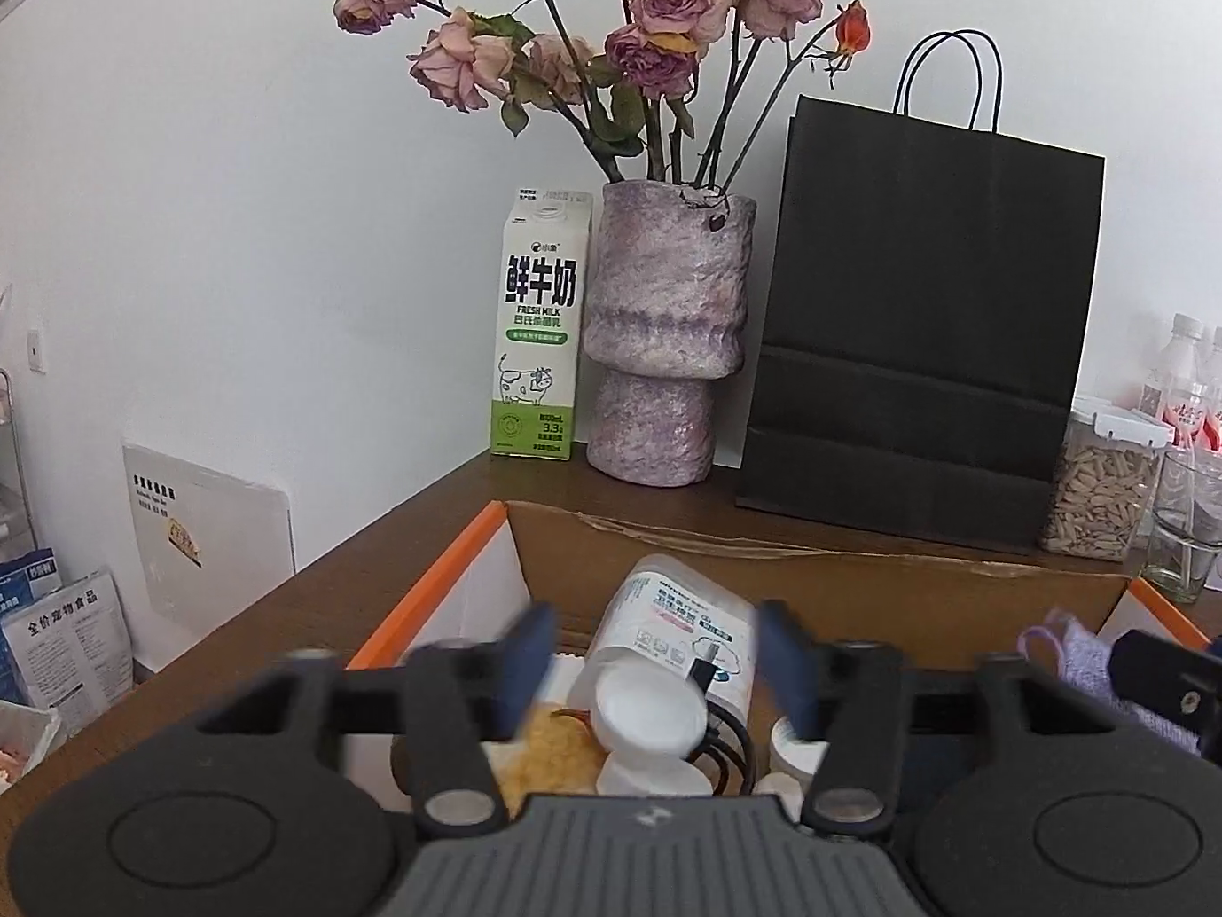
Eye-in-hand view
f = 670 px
Query: Which of the white plastic bottle cap at pixel (649, 711) and the box at pixel (545, 235) is at the front, depth-wise?
Result: The white plastic bottle cap
Query: How long is the box at pixel (545, 235) physically?
Result: 23.6 cm
Query: The box at pixel (545, 235) — how wide is it in reality?
Result: 7.1 cm
